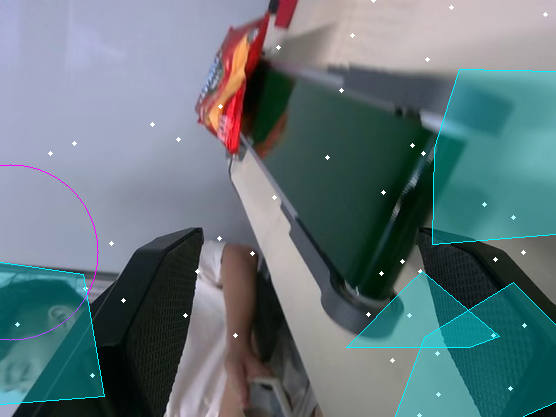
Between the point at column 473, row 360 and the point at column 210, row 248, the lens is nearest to the point at column 473, row 360.
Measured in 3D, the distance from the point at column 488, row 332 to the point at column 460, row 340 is 0.5 in.
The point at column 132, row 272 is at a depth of 2.8 in.
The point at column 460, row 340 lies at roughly 3.1 in from the camera.
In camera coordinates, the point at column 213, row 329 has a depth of 30.4 in.
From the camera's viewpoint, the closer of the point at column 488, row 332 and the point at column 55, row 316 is the point at column 488, row 332.
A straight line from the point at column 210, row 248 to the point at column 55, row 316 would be 15.1 in long.
